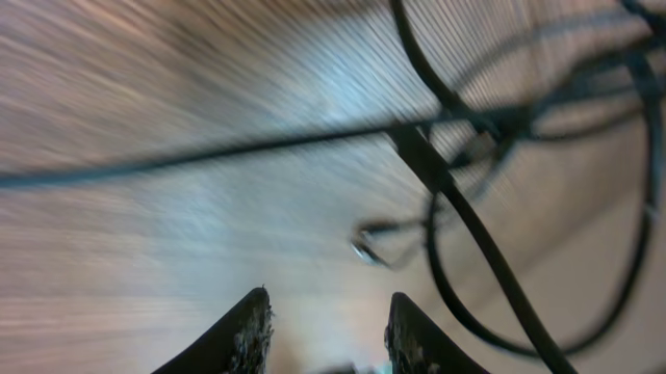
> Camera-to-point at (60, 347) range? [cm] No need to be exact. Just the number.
17
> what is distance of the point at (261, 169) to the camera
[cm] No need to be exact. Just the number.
15
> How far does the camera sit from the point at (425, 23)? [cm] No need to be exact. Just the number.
14
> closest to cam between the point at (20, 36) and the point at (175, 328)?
point at (20, 36)
